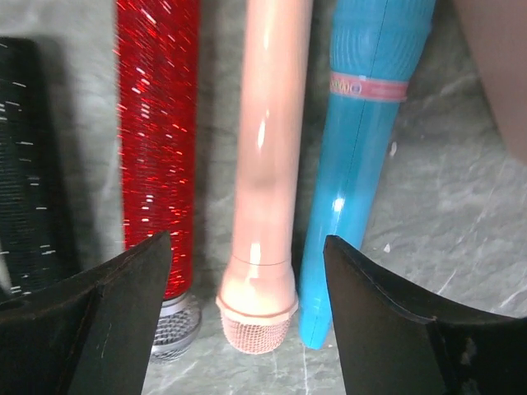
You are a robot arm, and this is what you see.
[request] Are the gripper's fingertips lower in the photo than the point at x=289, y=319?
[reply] Nope
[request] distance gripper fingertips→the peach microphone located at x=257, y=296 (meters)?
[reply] Approx. 0.061 meters
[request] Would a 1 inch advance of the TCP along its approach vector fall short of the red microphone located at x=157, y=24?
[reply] Yep
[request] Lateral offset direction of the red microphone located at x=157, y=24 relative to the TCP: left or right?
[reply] Left
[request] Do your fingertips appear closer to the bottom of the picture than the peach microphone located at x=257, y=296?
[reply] Nope
